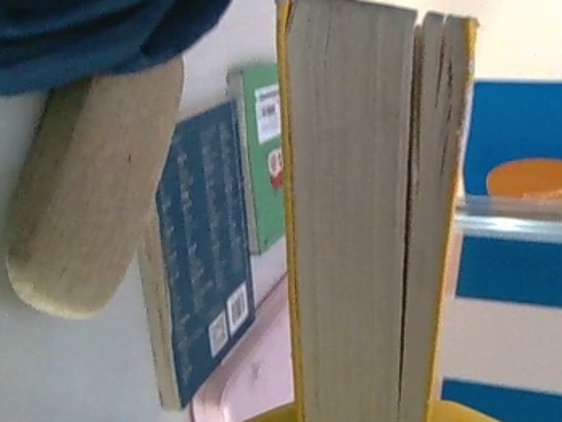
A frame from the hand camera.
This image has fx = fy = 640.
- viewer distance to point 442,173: 0.057 m
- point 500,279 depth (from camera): 0.839 m
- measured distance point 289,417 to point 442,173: 0.044 m
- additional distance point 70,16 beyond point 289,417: 0.155 m
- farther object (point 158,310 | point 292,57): Point 158,310
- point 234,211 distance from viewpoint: 0.482 m
